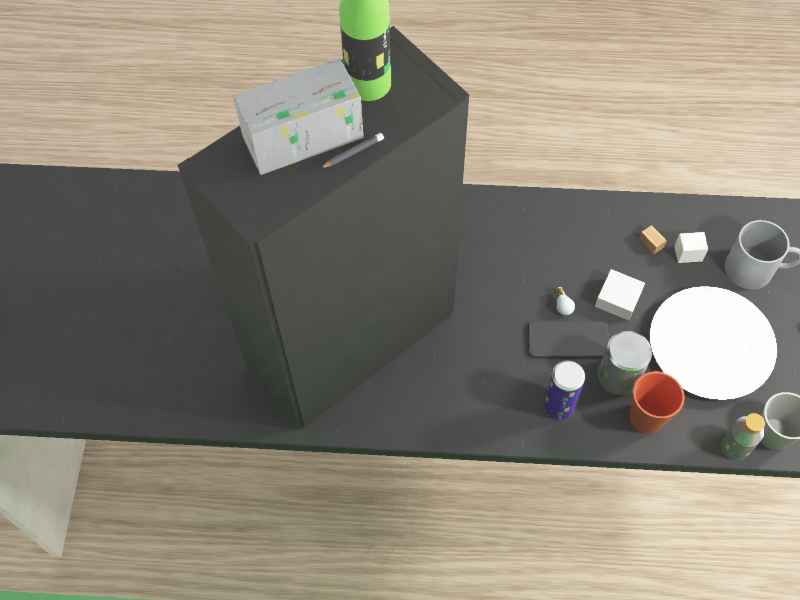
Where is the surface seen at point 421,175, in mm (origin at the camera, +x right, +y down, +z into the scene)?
(29, -169, 1428)

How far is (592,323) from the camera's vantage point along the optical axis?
188.2 centimetres

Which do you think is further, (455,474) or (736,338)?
(455,474)

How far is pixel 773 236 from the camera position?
189.3 cm

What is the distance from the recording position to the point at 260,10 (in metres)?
3.400

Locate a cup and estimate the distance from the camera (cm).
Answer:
[655,401], 180.1 cm

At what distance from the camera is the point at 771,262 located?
1.834 meters

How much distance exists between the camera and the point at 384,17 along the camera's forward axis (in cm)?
124.6

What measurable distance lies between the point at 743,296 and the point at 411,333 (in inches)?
24.12

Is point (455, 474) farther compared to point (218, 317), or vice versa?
point (455, 474)

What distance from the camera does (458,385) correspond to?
72.33 inches

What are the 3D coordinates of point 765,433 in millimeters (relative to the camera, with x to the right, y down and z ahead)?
(603, 220, 1740)

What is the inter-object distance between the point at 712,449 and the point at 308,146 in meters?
0.912

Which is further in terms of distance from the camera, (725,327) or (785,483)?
(785,483)

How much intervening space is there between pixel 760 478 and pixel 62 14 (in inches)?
99.82

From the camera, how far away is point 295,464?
2.681 metres

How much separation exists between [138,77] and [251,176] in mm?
2134

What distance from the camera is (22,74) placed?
3.287 metres
